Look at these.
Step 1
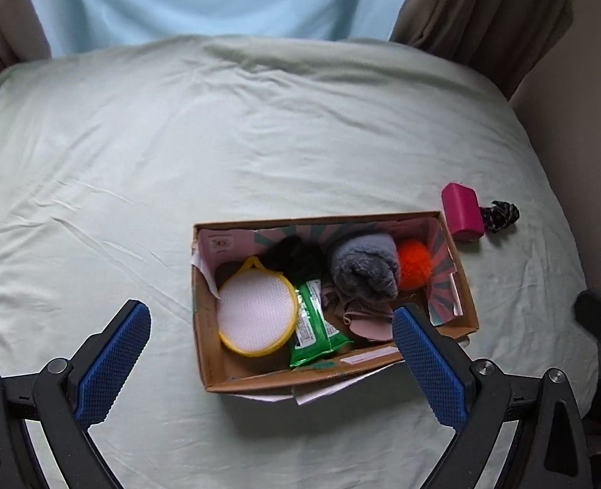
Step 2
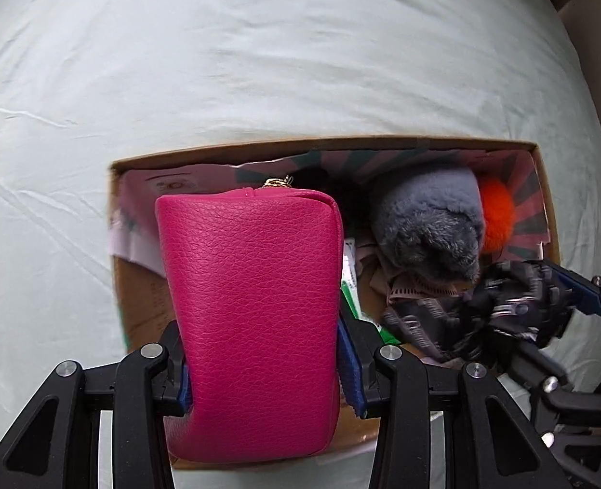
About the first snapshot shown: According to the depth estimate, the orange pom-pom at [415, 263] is 36.4 centimeters from the camera.
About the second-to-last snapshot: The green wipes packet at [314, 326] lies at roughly 33.0 centimeters from the camera.
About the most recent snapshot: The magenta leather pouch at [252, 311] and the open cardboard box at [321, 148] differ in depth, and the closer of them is the magenta leather pouch.
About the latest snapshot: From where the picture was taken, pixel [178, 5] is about 21.7 centimeters away.
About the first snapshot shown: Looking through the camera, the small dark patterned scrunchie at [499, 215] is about 45.9 centimeters away.
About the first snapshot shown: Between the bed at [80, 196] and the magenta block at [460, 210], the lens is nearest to the bed.
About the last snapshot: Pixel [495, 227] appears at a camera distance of 20.6 centimeters.
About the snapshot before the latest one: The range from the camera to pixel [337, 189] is 46.0 centimeters.
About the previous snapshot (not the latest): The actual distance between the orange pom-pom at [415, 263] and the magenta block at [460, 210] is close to 17.0 centimeters.
